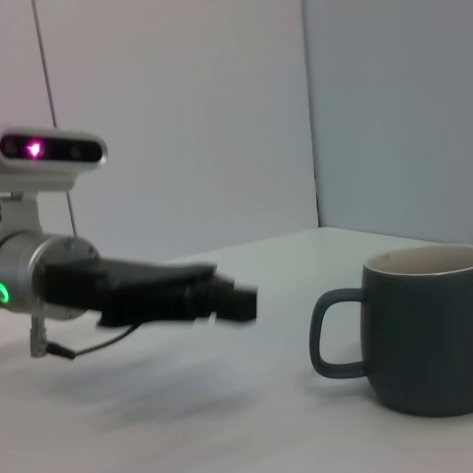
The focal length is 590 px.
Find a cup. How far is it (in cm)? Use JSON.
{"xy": [437, 335], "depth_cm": 35.0}
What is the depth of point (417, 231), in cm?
80.5
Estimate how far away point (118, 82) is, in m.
0.782
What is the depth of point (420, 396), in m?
0.356
